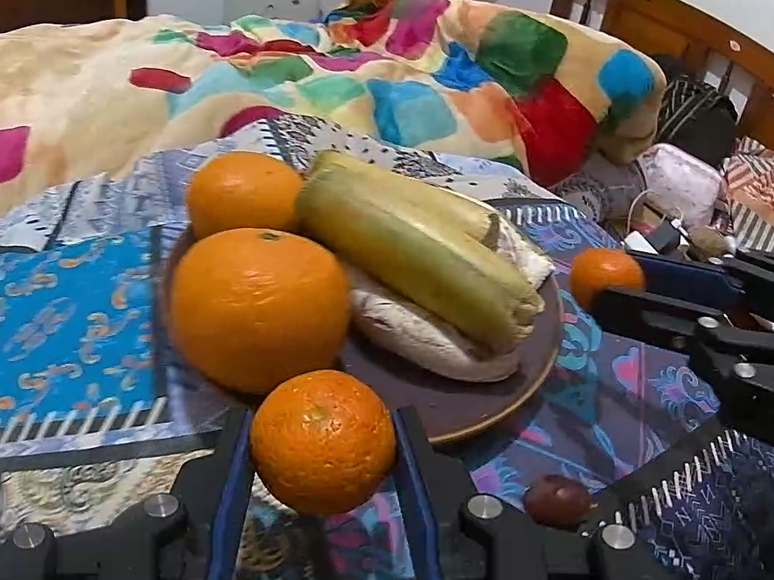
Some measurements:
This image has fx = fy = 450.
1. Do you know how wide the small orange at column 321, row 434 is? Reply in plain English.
The small orange at column 321, row 434 has a width of 3.4 cm.
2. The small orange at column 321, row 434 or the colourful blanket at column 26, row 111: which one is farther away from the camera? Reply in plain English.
Looking at the small orange at column 321, row 434 and the colourful blanket at column 26, row 111, the one further back is the colourful blanket.
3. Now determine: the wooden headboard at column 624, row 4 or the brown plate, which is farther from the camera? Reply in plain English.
Of the wooden headboard at column 624, row 4 and the brown plate, the more remote from the camera is the wooden headboard.
